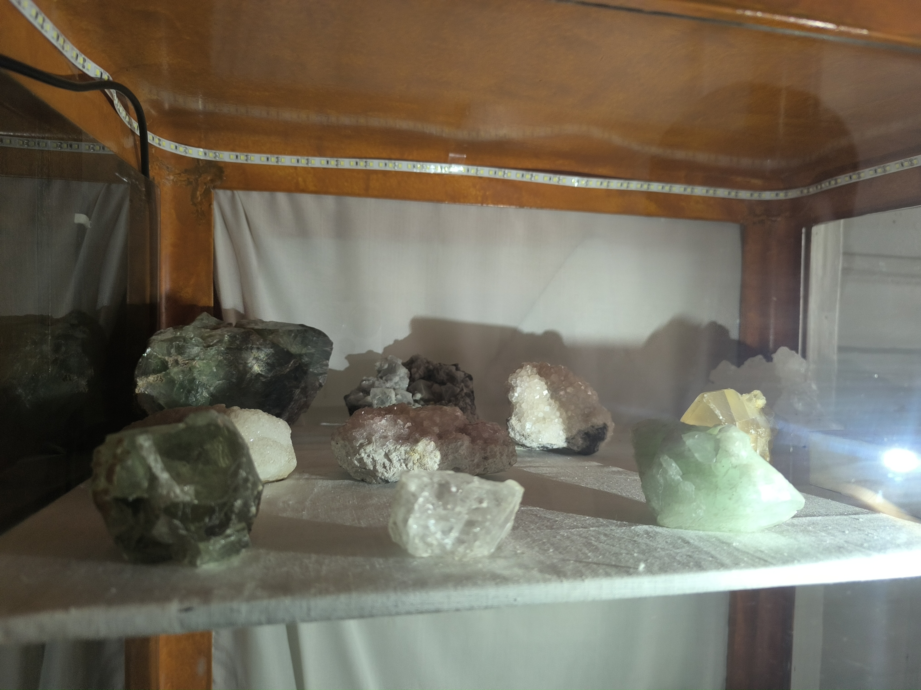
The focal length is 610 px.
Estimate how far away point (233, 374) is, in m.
0.389
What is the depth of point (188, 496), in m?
0.209
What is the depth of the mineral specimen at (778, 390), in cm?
57.3
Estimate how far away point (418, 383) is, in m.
0.477
